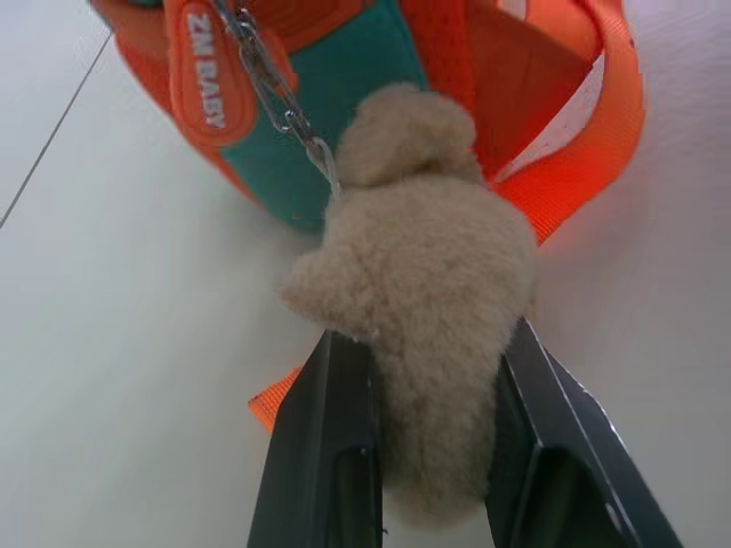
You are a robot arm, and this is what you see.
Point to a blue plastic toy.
blue plastic toy not visible
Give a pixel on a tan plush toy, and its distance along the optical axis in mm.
(434, 275), 69 millimeters
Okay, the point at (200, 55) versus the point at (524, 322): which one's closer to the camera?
the point at (524, 322)
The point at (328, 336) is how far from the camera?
about 66 millimeters
